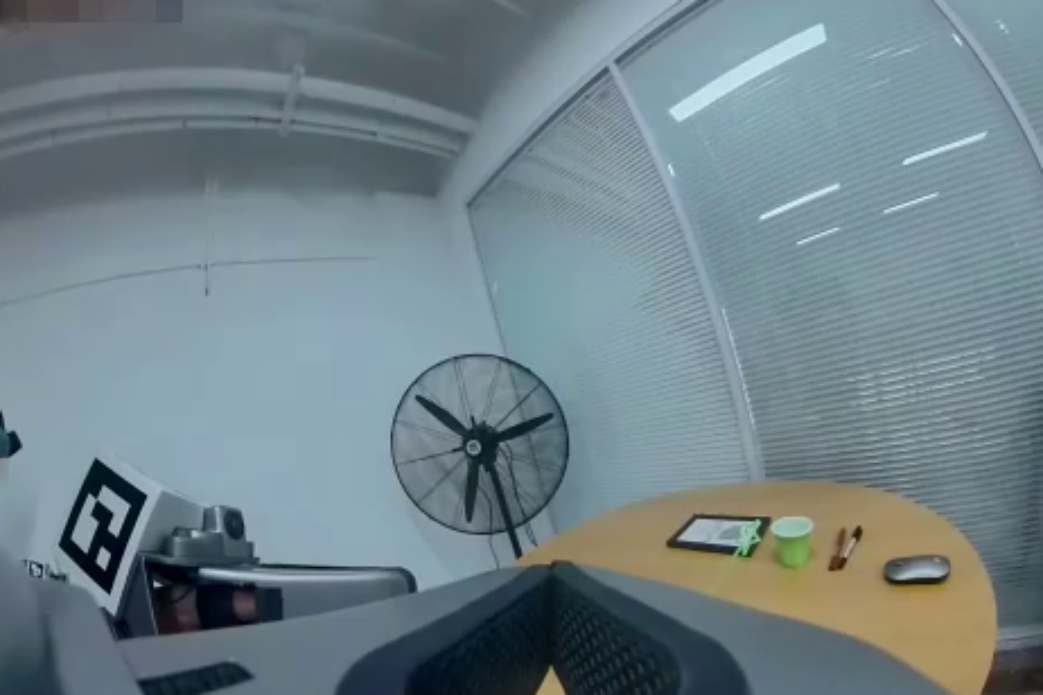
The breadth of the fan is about 75.7 centimeters.
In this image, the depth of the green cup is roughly 51.6 centimeters.
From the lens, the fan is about 142.7 centimeters away.
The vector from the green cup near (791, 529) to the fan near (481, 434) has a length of 116.7 centimeters.
